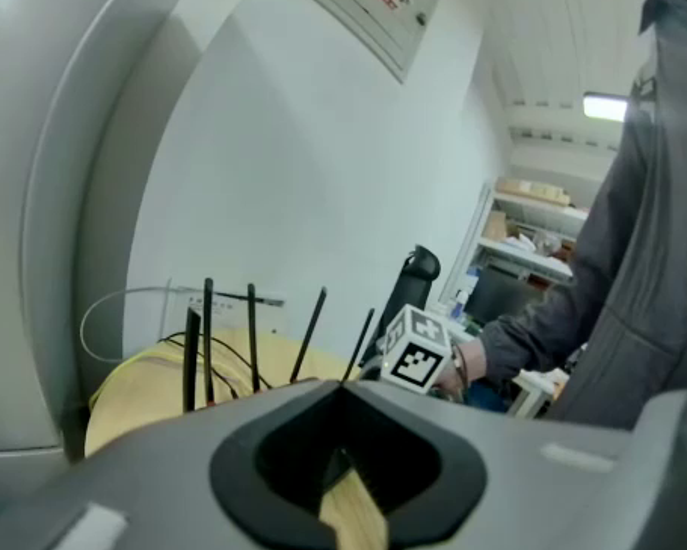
How far is the surface at (194, 269) located from the surface at (159, 192)? Round it. Tell me briefly. Approximately 18 cm.
camera to the surface at (390, 248) distance pls
Round it. Tell me briefly. I'd estimate 84 cm.
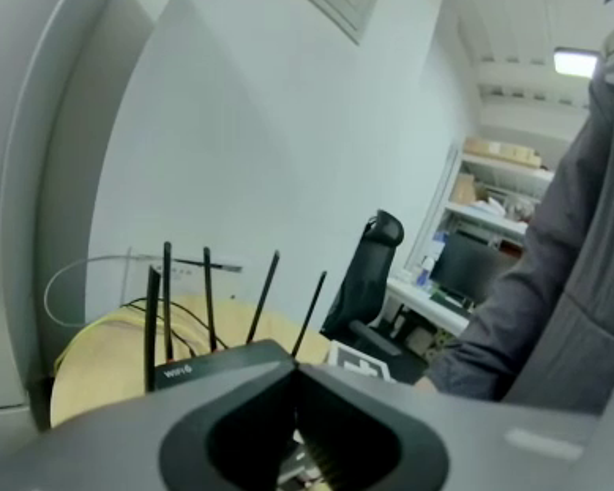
How far is the surface at (278, 67) located from the surface at (403, 319)? Round it. Tell me briefly. Approximately 203 cm.
camera to the surface at (458, 368) distance pls
Round it. Tell me briefly. I'd estimate 21 cm.
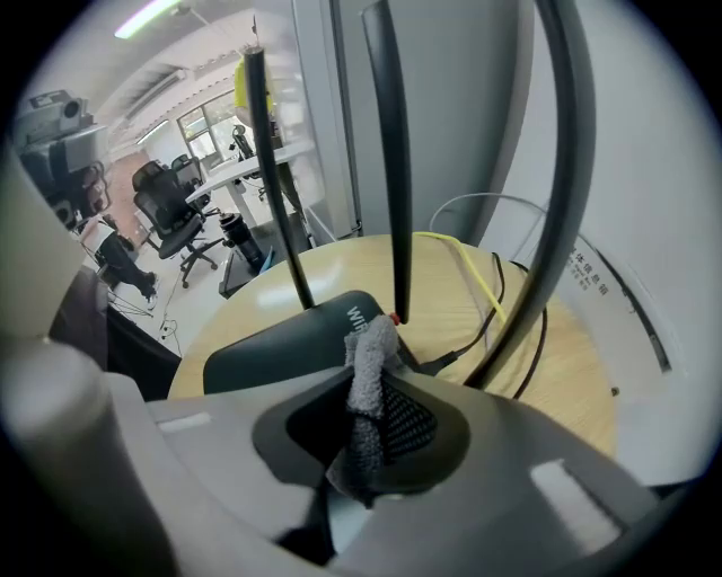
How far is the surface at (240, 149) located from the surface at (335, 221)? Round it. Tell me briefly. Approximately 292 cm.
camera to the surface at (240, 149) distance pls
Round it. Tell me briefly. I'd estimate 175 cm.
